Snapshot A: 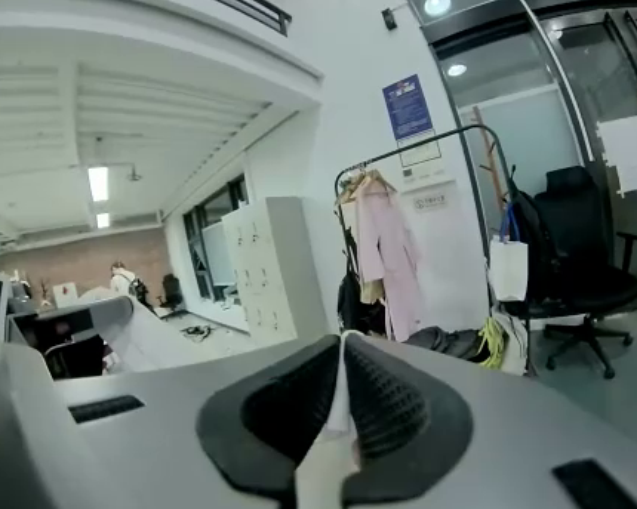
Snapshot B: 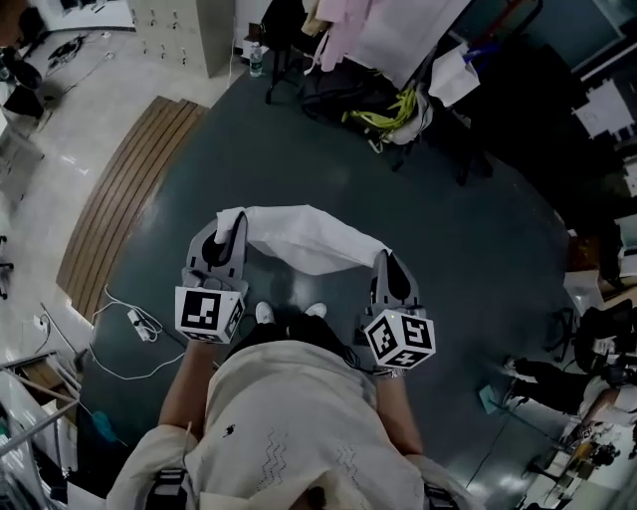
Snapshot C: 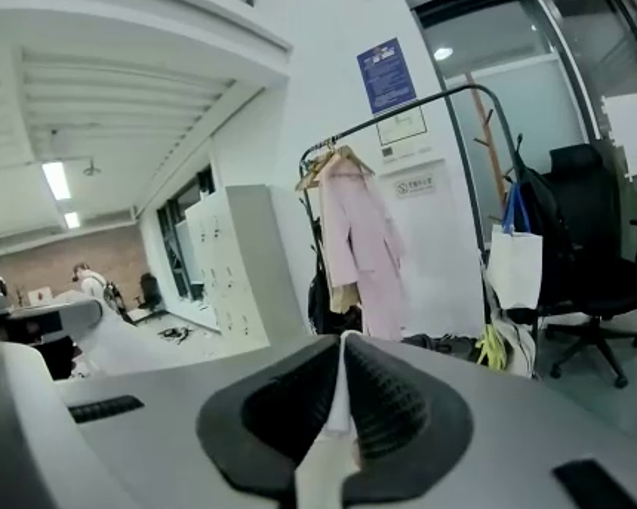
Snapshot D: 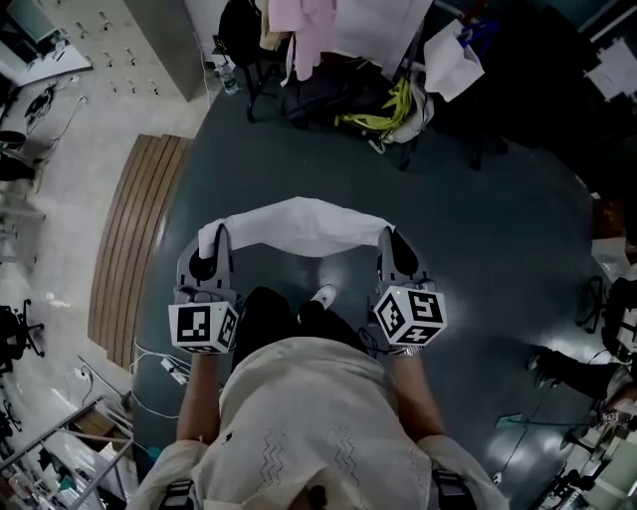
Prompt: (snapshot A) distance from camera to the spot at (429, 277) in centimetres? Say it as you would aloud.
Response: one hundred sixty-four centimetres

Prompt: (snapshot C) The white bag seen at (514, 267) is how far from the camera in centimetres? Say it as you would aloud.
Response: sixty-two centimetres

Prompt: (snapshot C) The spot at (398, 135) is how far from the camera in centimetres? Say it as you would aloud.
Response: one hundred nineteen centimetres

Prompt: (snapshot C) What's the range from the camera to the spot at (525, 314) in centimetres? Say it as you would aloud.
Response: sixty-eight centimetres

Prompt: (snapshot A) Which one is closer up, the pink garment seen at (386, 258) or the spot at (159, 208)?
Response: the pink garment seen at (386, 258)

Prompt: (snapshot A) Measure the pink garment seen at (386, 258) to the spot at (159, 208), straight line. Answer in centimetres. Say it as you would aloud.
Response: six hundred fifty-three centimetres

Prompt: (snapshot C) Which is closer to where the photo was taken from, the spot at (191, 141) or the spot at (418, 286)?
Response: the spot at (418, 286)

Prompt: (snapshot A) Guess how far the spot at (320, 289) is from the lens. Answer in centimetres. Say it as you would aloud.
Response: two hundred forty centimetres

